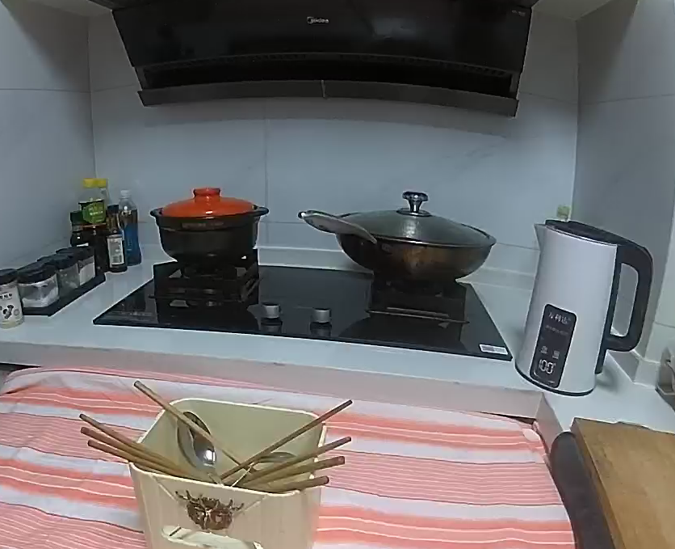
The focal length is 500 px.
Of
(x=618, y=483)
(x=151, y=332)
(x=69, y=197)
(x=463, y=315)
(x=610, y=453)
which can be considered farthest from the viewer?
(x=69, y=197)

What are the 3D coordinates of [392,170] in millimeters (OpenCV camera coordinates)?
(142, -267, 1241)

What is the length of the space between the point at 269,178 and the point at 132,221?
1.257ft

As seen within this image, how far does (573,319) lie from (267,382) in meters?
0.48

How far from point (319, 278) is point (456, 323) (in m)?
0.37

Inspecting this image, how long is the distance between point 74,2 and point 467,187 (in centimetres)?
107.4

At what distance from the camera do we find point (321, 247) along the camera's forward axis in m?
1.31

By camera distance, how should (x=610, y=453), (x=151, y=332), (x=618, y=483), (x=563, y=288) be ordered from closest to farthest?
1. (x=618, y=483)
2. (x=610, y=453)
3. (x=563, y=288)
4. (x=151, y=332)

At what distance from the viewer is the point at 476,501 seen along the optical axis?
532 millimetres

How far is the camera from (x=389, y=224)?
36.71 inches

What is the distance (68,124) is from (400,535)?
121.5cm

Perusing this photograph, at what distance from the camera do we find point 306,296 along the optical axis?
1039mm

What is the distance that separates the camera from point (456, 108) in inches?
46.74

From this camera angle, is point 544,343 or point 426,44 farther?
point 426,44

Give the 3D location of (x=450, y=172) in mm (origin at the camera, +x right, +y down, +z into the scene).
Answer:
(290, -266, 1228)

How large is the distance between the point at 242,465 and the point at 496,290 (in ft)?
2.94

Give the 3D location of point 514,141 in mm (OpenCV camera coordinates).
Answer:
(456, -358, 1190)

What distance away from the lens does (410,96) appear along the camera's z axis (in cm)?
113.3

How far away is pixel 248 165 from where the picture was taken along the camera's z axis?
1267 millimetres

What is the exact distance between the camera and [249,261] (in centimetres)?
108.5

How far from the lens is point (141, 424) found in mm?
637

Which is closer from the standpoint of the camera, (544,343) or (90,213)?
(544,343)

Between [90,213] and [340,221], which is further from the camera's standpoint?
[90,213]
